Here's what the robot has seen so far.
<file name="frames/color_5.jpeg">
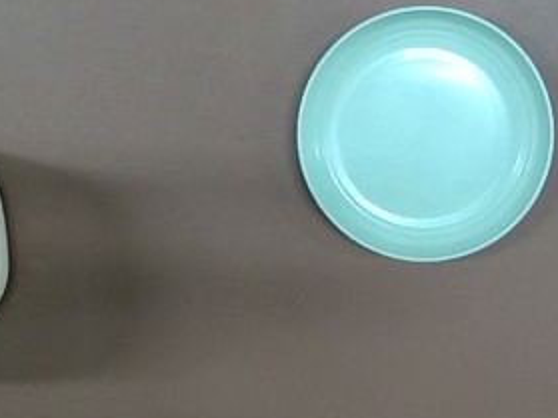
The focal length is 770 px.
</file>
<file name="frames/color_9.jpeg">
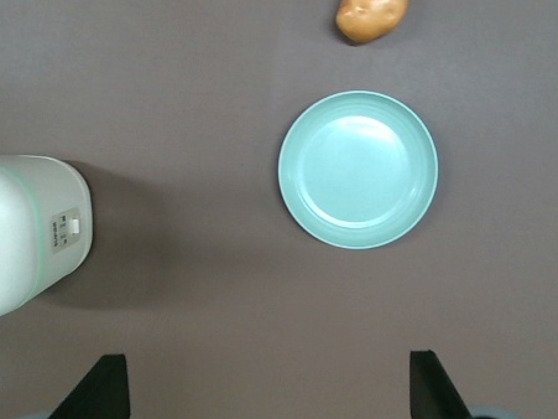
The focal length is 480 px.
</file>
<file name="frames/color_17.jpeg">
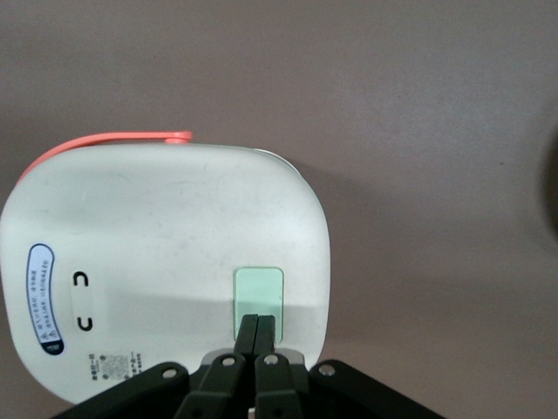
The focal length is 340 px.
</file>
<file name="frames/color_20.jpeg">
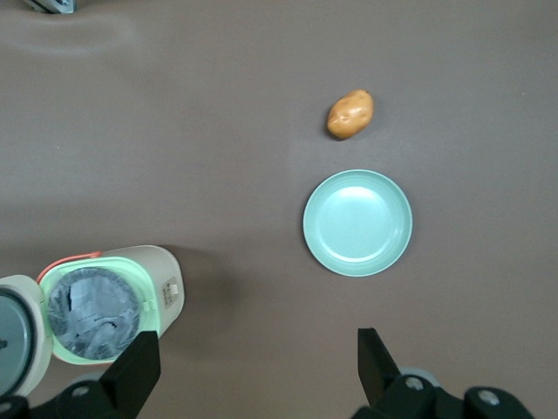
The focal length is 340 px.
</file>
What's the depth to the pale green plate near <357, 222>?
631 millimeters
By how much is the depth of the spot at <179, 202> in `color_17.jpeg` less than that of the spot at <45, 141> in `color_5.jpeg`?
492 millimeters
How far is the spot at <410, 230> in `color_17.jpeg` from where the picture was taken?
346 millimeters
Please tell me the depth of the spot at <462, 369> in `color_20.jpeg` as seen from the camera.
645 millimeters
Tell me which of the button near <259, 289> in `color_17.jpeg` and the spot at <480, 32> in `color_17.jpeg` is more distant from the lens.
the spot at <480, 32> in `color_17.jpeg`
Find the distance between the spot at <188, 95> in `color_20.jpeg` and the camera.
643 millimeters
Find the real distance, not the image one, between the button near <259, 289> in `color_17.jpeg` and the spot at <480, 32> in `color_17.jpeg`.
319 millimeters
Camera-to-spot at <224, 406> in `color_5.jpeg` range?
671 millimeters
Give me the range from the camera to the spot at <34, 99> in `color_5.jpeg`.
651 millimeters
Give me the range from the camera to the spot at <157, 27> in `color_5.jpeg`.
625 millimeters
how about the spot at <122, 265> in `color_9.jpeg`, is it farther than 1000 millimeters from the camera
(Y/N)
N
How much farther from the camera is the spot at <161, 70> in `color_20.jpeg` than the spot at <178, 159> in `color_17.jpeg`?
475 millimeters
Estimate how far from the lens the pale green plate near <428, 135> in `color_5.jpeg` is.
596 millimeters
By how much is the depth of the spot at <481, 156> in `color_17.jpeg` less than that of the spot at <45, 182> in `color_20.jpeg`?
332 millimeters
